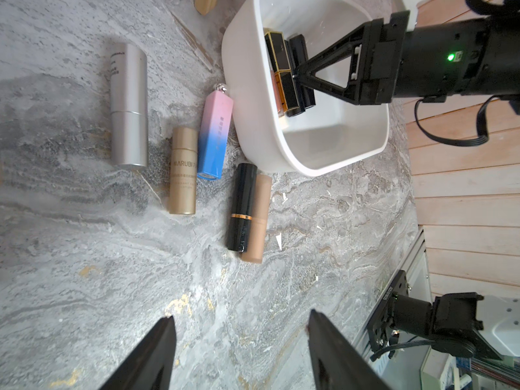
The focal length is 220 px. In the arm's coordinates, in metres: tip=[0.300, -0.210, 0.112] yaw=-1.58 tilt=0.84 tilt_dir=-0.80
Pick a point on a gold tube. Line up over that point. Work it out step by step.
Gold tube: at (183, 169)
Going straight down, the gripper lands at: (164, 277)
Offset right in the picture: about 0.005 m
Offset up in the picture: about 0.078 m
Picture right, in the arm's axes = (cos(yaw), sin(yaw)) = (cos(-1.58), sin(-1.58)) = (-0.009, -1.000)
Picture up, in the arm's axes = (-sin(yaw), cos(yaw)) = (1.000, -0.009)
Move = offset right * picture right + offset up * picture up = 0.005 * (-0.009, -1.000) + 0.078 * (1.000, -0.009) = (0.078, -0.006) m
Goal = tip + move = (0.300, -0.210) + (0.078, -0.006) = (0.378, -0.216) m
Distance to move = sqrt(0.078^2 + (-0.006)^2) = 0.078 m
Lined up before the move (within 0.02 m)? 0.078 >= 0.02, so no
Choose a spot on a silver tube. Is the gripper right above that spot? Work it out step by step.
Silver tube: at (129, 105)
Going straight down, the gripper lands at: (164, 277)
Offset right in the picture: about -0.034 m
Offset up in the picture: about 0.110 m
Picture right, in the arm's axes = (cos(yaw), sin(yaw)) = (cos(-1.58), sin(-1.58)) = (-0.009, -1.000)
Picture up, in the arm's axes = (-sin(yaw), cos(yaw)) = (1.000, -0.009)
Move = offset right * picture right + offset up * picture up = -0.034 * (-0.009, -1.000) + 0.110 * (1.000, -0.009) = (0.110, 0.033) m
Goal = tip + move = (0.300, -0.210) + (0.110, 0.033) = (0.410, -0.177) m
Distance to move = sqrt(0.110^2 + 0.033^2) = 0.115 m
Lined up (within 0.02 m)? 0.115 >= 0.02, so no
